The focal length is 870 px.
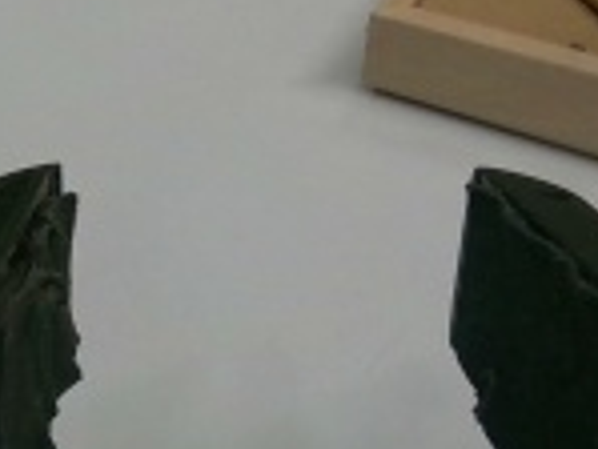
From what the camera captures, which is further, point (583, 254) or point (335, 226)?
point (335, 226)

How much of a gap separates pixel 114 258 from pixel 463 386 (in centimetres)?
9.2

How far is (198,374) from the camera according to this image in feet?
0.660

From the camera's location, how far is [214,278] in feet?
0.731

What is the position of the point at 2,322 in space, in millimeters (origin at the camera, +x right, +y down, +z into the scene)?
(-27, 9, 76)

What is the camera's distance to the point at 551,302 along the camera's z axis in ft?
0.295

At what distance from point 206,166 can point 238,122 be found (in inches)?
0.89

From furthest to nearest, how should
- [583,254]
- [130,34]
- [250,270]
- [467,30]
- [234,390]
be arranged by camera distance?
[130,34] > [467,30] > [250,270] > [234,390] > [583,254]

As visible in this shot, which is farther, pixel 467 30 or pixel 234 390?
pixel 467 30

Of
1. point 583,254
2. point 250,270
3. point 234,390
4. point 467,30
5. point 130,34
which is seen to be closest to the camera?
point 583,254

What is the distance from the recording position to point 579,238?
9.2 cm

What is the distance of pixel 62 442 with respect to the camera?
18.6 centimetres

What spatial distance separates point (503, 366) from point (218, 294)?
127 mm

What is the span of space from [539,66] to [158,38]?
126 mm

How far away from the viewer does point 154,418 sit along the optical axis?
19.2 cm

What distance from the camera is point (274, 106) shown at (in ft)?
0.904

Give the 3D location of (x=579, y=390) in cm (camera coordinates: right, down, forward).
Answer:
(2.6, 1.5, 8.5)

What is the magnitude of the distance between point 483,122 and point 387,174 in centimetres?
4.1

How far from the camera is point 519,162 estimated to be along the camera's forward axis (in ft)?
0.867

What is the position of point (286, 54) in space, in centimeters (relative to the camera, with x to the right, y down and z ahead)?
(-0.5, -5.8, 29.6)

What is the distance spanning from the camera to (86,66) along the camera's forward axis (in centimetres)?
28.4

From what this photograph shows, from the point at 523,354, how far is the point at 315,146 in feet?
0.567
